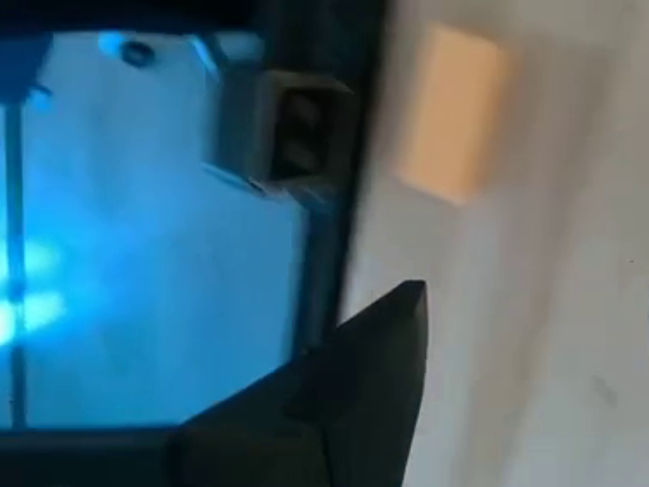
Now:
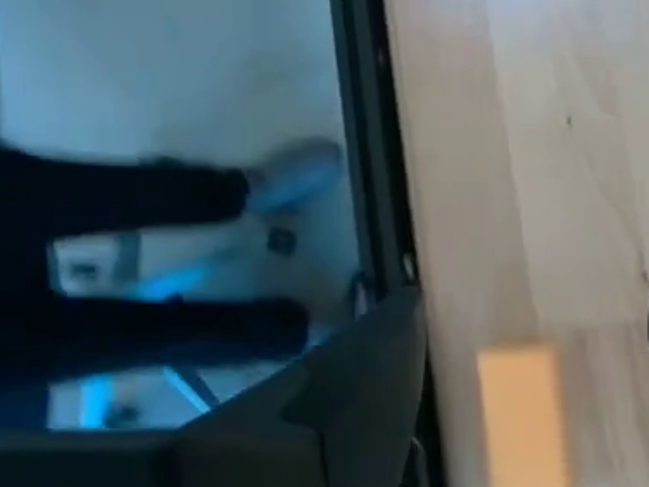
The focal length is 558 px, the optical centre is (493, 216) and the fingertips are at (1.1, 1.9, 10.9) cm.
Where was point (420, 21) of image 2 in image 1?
out of view
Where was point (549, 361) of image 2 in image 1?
[498, 59]
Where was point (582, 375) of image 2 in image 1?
[526, 86]
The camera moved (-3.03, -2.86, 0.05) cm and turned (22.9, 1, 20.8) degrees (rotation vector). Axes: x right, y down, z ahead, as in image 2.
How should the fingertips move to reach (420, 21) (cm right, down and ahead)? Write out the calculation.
Match in image 1: out of view, so can't triangulate
Depth by eye: about 26.2 cm
Right of the camera = (x - centre x) * depth / focal length = (420 - 493) * 26.2 / 558 = -3.4 cm
Down from the camera = (y - centre y) * depth / focal length = (21 - 216) * 26.2 / 558 = -9.2 cm
From the fingertips = (right, down, depth) - fingertips = (-3.4, -9.2, 26.2) - (1.1, 1.9, 10.9) = (-4.5, -11.1, 15.3) cm
Is that point where the fingertips would close? no
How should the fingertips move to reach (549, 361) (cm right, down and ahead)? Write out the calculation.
Match in image 1: (498, 59)
Lens distortion: small
Corrected for the turn = (498, 59) rotated by (-22.9, -1, -20.8) degrees = (474, 291)
Shift in x = 474 - 549 = -75 px
Pixels from centre = 474 - 493 = -19 px
Depth = (focal length * move right - pixels from centre * move ahead) / shift = (558 * (-3.03) - (-19) * 0.05) / (-75) = (-1690.74 - (-0.95)) / (-75) = -1689.79 / (-75) = 22.5 cm
Right of the camera = (x - centre x) * depth / focal length = (549 - 493) * 22.5 / 558 = 2.3 cm
Down from the camera = (y - centre y) * depth / focal length = (361 - 216) * 22.5 / 558 = 5.8 cm
From the fingertips = (right, down, depth) - fingertips = (2.3, 5.8, 22.5) - (1.1, 1.9, 10.9) = (1.2, 3.9, 11.6) cm
Is that point where the fingertips would close? no
